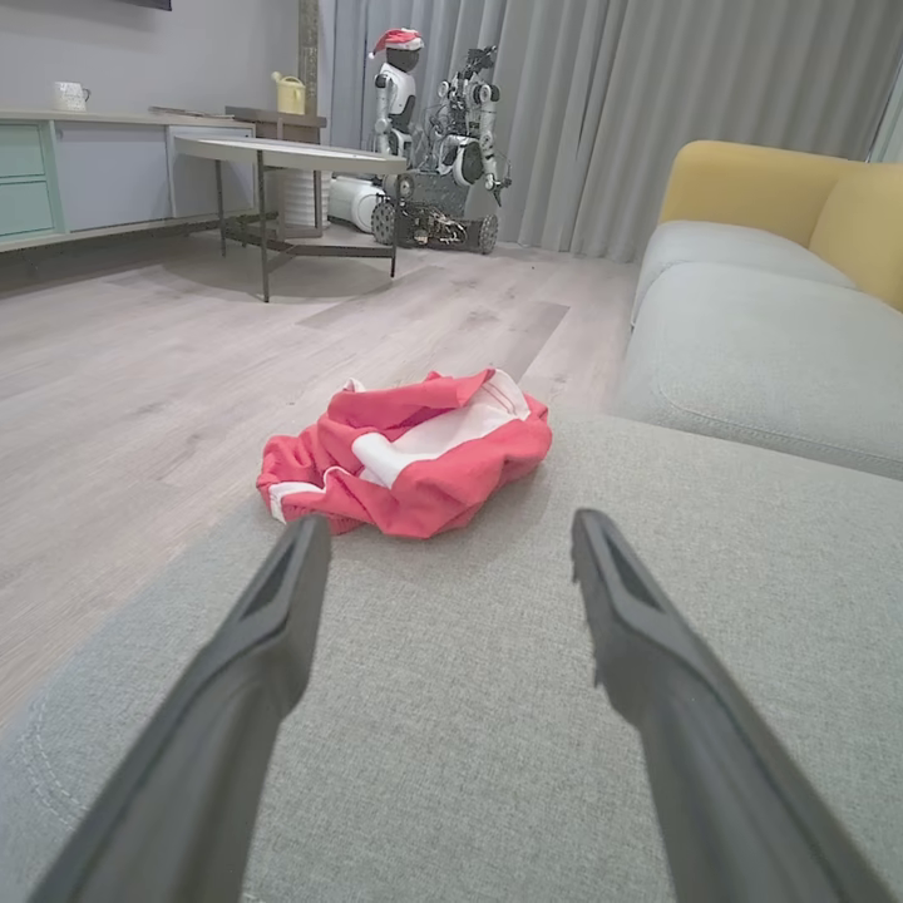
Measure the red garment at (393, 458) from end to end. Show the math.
True size: about 18.8 cm
Edge pixels: (260, 475), (551, 440)
Size in pixels = sqrt((551 - 260)^2 + (475 - 440)^2) = 293 px
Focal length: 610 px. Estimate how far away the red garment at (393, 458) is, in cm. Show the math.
Depth = focal length * true size / size in pixels = 610 * 18.8 / 293 = 39.1 cm
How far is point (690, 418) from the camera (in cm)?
69.8
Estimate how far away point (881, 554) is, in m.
0.374
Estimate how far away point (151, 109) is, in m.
2.432
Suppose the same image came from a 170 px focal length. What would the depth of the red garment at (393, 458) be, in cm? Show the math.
Depth = focal length * true size / size in pixels = 170 * 18.8 / 293 = 10.9 cm
